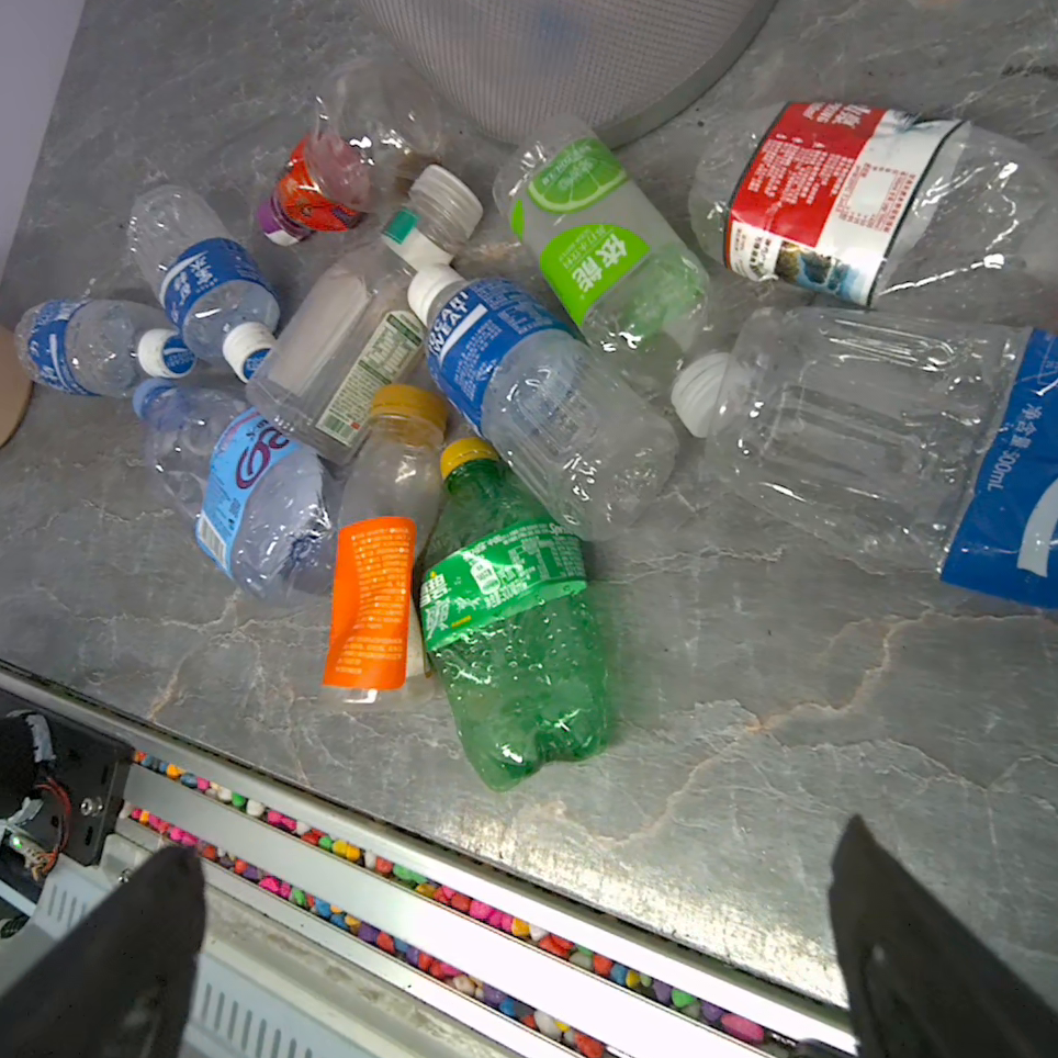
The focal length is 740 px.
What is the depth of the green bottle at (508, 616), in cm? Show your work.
Actual size ≈ 14.9 cm
Endpoints: (467, 439), (542, 764)
Size in pixels = sqrt((542 - 467)^2 + (764 - 439)^2) = 334 px
Distance = focal length * actual size / size in pixels = 740 * 14.9 / 334 = 33.0 cm
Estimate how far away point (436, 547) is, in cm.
35.1
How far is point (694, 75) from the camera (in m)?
0.37
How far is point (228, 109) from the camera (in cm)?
59.8
